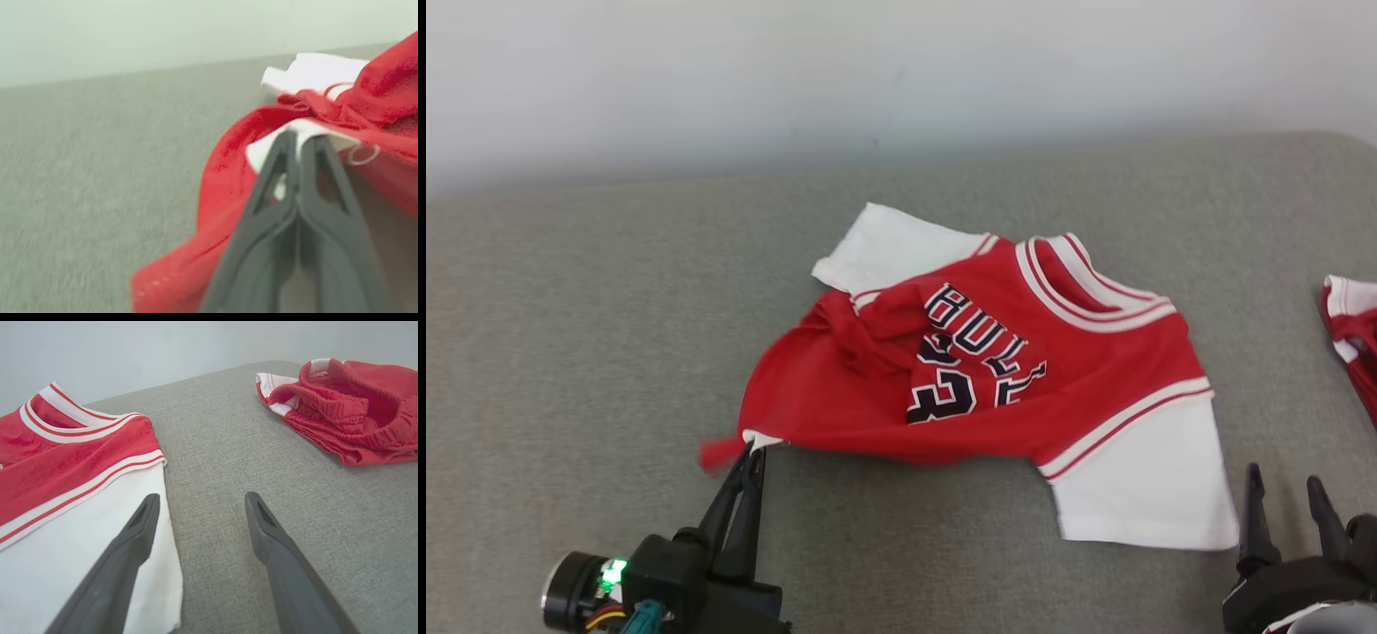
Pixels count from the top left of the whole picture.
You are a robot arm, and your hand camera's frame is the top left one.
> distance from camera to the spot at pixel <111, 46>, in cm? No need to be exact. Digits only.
57
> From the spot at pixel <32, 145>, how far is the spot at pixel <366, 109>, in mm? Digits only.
212
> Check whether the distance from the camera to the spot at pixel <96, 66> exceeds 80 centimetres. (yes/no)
No
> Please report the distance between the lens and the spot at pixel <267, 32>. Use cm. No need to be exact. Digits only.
59
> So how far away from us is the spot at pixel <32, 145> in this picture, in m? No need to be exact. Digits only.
0.31
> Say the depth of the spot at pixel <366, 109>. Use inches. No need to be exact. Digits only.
10
